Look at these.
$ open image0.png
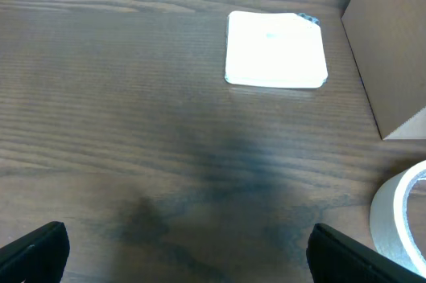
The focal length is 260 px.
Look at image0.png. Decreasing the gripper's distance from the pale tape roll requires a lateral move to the right.
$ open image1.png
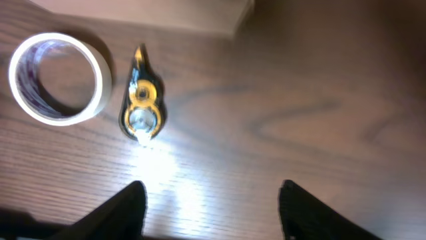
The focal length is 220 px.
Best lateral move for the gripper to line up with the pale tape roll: left.
